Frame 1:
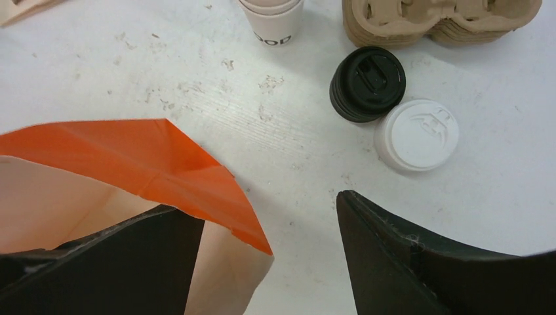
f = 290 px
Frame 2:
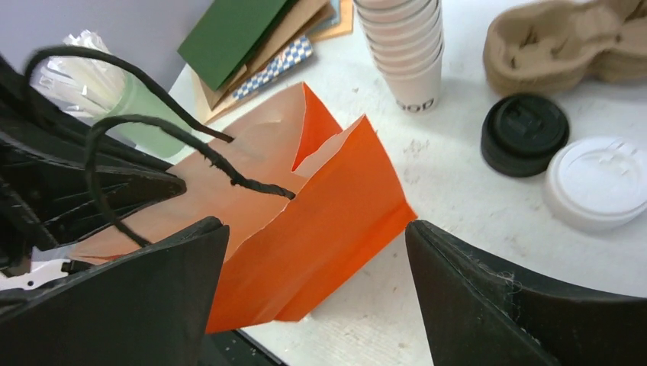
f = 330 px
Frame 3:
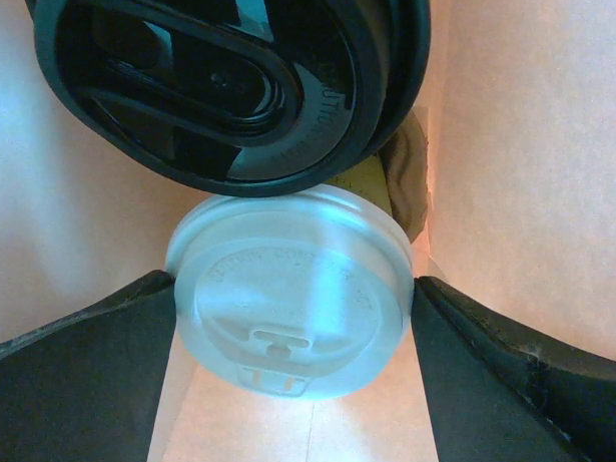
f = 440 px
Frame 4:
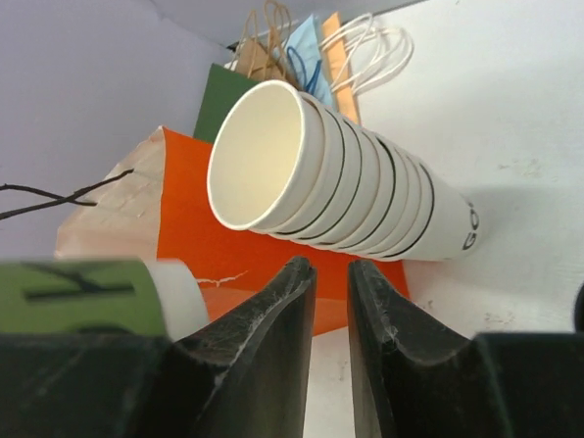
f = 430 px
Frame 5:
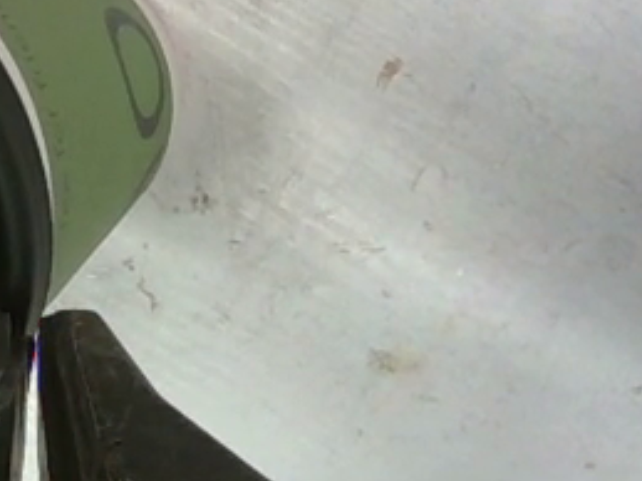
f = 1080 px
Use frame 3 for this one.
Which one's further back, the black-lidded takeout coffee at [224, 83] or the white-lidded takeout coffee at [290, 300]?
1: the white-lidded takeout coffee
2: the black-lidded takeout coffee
1
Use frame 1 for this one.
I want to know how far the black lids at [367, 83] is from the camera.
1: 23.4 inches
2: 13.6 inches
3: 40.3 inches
2
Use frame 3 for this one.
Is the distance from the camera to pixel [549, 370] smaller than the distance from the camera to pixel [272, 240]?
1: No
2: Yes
2
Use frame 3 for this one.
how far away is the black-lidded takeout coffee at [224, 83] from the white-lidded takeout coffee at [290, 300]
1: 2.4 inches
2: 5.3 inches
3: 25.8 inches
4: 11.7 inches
1
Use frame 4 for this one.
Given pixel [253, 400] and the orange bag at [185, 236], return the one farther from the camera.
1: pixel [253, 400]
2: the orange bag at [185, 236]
2
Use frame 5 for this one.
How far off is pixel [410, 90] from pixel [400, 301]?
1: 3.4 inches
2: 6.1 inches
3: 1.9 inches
3
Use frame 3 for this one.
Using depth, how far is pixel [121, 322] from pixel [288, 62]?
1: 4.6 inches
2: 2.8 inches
2
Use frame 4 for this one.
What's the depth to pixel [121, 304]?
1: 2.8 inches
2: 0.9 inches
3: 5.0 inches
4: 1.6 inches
3
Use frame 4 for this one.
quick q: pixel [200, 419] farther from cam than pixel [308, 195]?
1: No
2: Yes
1
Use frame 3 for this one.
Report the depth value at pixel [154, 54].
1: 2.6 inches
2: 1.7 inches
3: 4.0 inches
3
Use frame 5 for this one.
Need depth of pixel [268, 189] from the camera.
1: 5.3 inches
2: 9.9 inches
2
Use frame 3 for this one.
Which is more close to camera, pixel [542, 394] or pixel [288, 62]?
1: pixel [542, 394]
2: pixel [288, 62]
1
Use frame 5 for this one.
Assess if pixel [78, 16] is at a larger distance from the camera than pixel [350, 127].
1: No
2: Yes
1
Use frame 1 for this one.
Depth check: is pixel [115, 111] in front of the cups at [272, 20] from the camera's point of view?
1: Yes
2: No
2
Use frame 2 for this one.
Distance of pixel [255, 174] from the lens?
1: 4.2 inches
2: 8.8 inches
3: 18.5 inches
2
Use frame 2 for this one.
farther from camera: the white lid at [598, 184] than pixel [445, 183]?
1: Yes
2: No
2
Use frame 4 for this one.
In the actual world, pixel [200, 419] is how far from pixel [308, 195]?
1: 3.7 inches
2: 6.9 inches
2
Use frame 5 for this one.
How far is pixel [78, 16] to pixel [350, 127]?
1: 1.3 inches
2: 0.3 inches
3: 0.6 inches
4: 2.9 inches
4
